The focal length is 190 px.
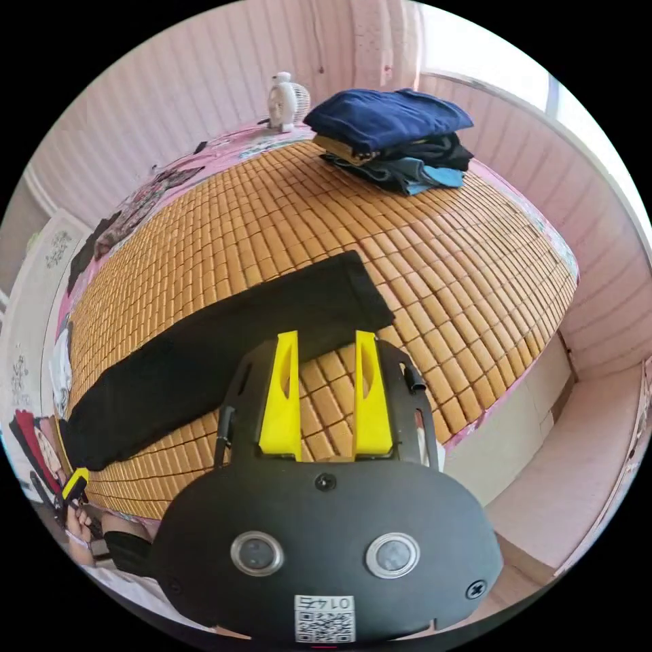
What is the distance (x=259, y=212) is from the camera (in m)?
0.281

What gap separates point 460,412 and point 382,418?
0.151m

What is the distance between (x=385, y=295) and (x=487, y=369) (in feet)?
0.473

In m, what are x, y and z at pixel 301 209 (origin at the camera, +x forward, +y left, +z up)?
(0.269, 0.042, 0.196)

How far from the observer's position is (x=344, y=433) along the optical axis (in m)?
0.159

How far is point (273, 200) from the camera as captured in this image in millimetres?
290

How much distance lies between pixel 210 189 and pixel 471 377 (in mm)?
653

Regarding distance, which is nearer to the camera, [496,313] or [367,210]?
[496,313]

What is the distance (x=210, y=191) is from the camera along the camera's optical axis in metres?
0.349

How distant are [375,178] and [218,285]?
1.023 ft

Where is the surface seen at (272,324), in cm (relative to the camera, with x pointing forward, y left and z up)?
(20.2, 6.1, 0.7)

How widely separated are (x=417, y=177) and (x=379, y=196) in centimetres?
7.4

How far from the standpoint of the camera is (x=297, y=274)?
220mm

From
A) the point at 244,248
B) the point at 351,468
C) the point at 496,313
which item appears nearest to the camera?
the point at 351,468

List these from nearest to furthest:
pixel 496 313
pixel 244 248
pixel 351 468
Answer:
pixel 351 468
pixel 496 313
pixel 244 248

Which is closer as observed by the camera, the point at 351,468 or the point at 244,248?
the point at 351,468

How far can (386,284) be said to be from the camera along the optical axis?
0.207 metres

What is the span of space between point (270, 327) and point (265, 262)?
0.317ft

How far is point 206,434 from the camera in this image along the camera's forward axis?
0.170 m

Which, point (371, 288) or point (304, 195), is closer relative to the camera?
point (371, 288)

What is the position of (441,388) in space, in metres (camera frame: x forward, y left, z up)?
(0.164, -0.113, -0.058)

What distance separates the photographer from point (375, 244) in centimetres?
22.8

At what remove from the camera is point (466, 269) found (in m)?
0.203
